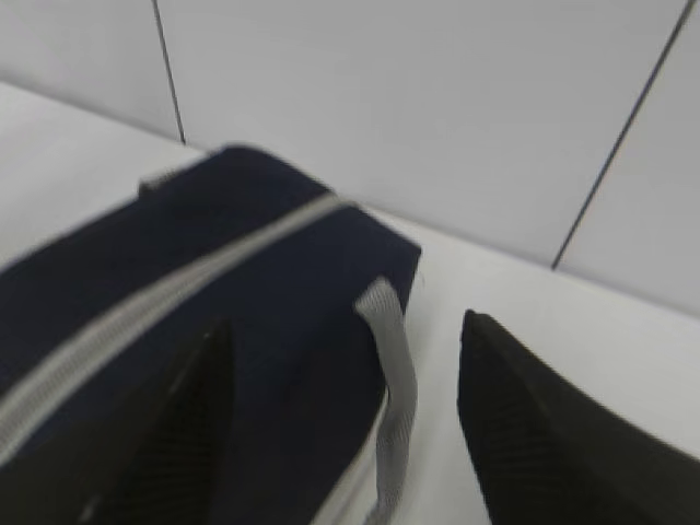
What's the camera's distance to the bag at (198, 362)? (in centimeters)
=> 9.6 cm.
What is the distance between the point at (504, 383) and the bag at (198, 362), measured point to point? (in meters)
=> 0.054 m.
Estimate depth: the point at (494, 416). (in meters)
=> 0.098 m.
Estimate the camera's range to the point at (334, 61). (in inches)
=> 17.4 in.
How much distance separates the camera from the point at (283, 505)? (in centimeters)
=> 19.8 cm.
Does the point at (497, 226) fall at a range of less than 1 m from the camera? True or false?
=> True.
